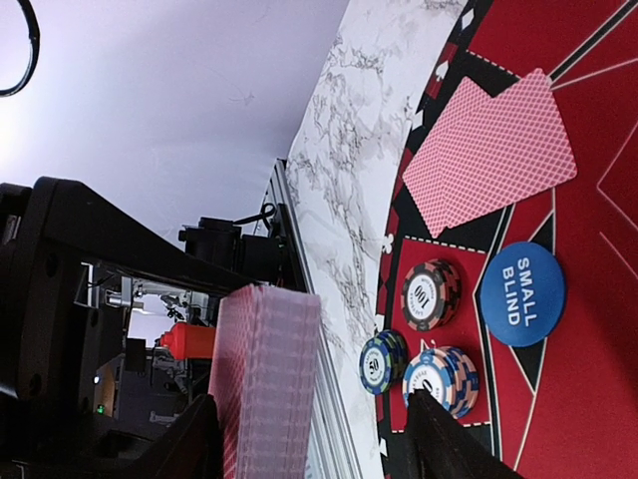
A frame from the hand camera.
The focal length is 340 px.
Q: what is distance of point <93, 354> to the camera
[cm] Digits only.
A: 12.6
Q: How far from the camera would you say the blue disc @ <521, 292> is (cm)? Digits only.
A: 13.6
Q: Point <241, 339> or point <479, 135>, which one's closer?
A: point <241, 339>
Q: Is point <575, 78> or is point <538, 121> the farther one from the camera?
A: point <538, 121>
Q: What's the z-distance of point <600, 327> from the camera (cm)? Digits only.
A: 9.8
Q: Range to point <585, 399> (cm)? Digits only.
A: 9.6
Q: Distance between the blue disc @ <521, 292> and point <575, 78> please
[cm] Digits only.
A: 10.5
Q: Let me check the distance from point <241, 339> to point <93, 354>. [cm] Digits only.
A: 9.8
